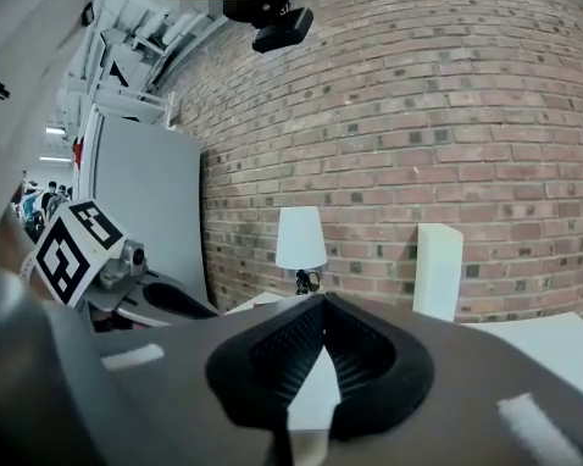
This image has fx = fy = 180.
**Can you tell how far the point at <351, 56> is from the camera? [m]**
0.461m

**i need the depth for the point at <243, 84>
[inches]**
30.2in

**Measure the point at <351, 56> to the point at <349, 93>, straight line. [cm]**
16.5cm

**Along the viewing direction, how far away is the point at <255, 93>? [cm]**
72.7cm

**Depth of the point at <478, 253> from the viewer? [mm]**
372mm

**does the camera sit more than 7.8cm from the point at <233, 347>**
No

